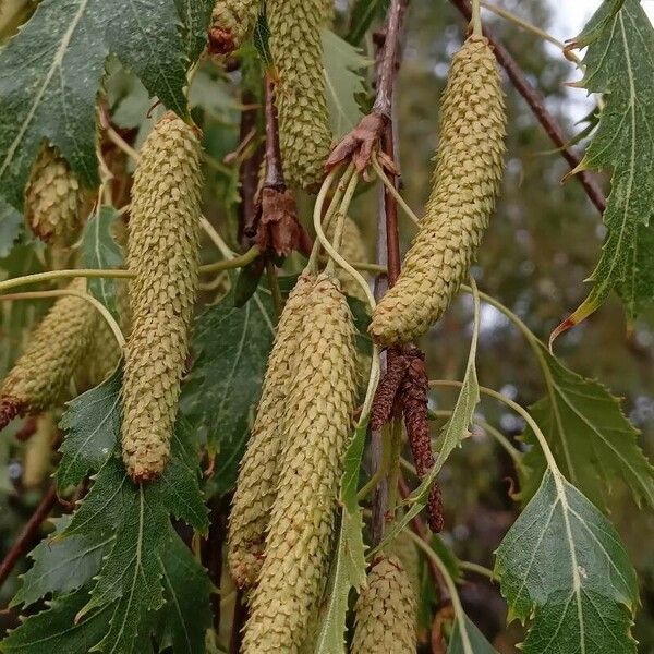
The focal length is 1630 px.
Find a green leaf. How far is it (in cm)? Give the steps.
Pixel: (229, 378)
Endpoints: (218, 489), (259, 289)
Size in pixels = √((259 − 218)² + (489 − 289)²) = 204 px
Physical size ≈ 2.1 cm
Distance from the camera = focal length × physical size / size in pixels = 1630 × 2.1 / 204 = 16.8 cm
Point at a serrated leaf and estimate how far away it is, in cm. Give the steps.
Pixel: (448, 433)
Endpoints: (380, 548), (474, 287)
Size in pixels = √((474 − 380)² + (548 − 287)²) = 277 px
Physical size ≈ 2.3 cm
Distance from the camera = focal length × physical size / size in pixels = 1630 × 2.3 / 277 = 13.5 cm
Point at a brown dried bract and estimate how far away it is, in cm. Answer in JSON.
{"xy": [278, 222], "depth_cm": 14.5}
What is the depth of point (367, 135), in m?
0.137
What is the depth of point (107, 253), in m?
0.165
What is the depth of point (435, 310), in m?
0.127
